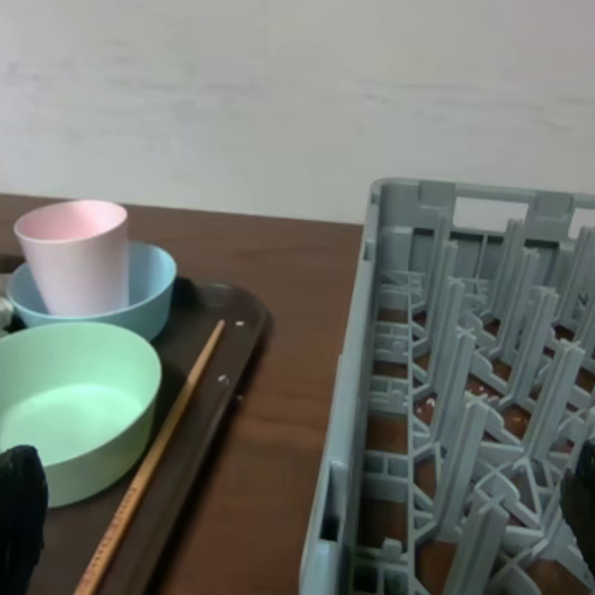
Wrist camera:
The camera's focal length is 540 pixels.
Q1. What forward distance along the tool axis separates the fingertips from the chopstick seen at (x=139, y=485)? A rough figure will do.
A1. about 145 millimetres

Q2. How far to go forward till I'm level with the mint-green bowl seen at (x=55, y=389)? A rough figure will do.
A2. about 211 millimetres

Q3. Should the hand be moved left or right to match up with the mint-green bowl seen at (x=55, y=389)?
A3. left

Q4. Which way, and how far, should the hand shift sideways to be centered on the chopstick seen at (x=139, y=485)? A rough figure will do.
A4. left by 85 millimetres

